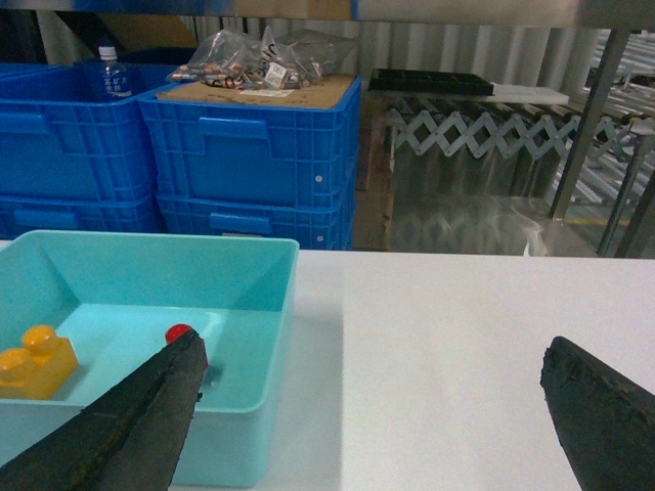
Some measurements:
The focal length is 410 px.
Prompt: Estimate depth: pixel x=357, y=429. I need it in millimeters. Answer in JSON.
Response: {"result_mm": 374}

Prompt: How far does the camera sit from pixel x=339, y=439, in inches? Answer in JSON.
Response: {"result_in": 14.3}

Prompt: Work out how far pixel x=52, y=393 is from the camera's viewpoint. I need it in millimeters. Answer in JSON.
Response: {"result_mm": 381}

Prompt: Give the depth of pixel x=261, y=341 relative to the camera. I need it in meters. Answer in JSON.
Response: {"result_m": 0.459}

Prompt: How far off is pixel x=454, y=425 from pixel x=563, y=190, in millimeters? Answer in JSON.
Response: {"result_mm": 1205}

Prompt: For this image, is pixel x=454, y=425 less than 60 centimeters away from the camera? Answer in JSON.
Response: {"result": true}

